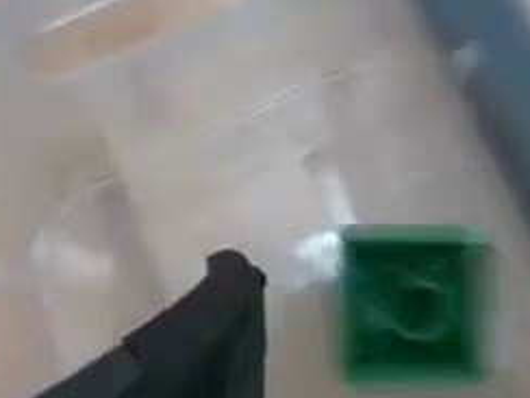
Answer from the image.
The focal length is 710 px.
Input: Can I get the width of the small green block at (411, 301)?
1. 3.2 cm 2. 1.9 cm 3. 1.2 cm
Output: 1
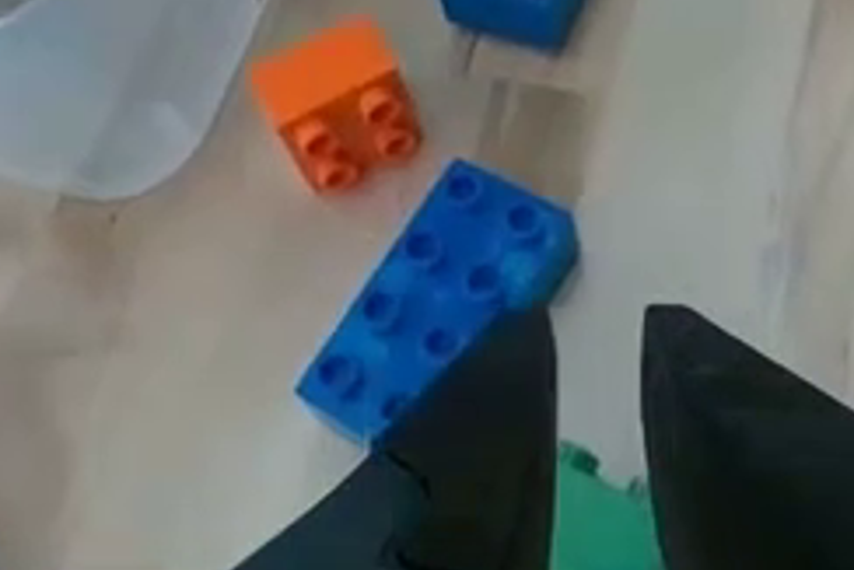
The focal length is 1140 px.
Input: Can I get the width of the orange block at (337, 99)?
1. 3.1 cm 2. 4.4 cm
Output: 1
